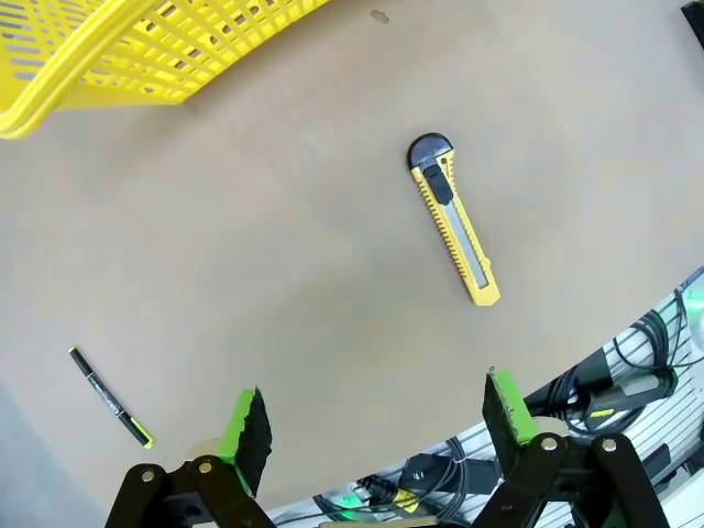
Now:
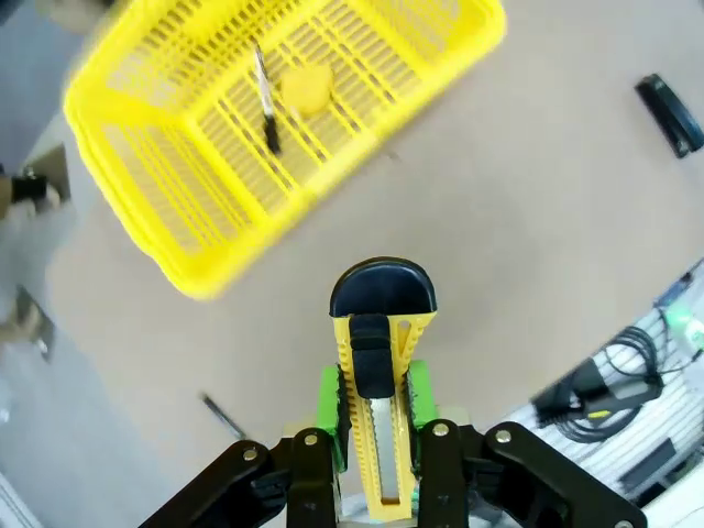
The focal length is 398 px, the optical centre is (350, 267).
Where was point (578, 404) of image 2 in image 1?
[574, 399]
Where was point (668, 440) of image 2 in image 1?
[663, 447]
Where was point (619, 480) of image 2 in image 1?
hidden
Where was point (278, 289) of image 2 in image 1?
[184, 195]
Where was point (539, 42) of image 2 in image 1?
out of view
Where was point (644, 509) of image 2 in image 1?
hidden
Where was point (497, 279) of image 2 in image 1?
[517, 205]
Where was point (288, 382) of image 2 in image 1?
[190, 341]
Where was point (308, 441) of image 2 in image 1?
on the gripper
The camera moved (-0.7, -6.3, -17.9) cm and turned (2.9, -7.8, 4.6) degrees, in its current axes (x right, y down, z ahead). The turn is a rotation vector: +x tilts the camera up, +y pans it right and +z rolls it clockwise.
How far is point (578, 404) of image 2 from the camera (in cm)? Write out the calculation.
Same point in image 1: (574, 399)
Lens distortion: too large to triangulate
Depth ≈ 60.0 cm
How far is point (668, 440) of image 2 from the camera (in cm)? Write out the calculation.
Same point in image 1: (663, 447)
Lens distortion: too large to triangulate
Depth ≈ 59.2 cm
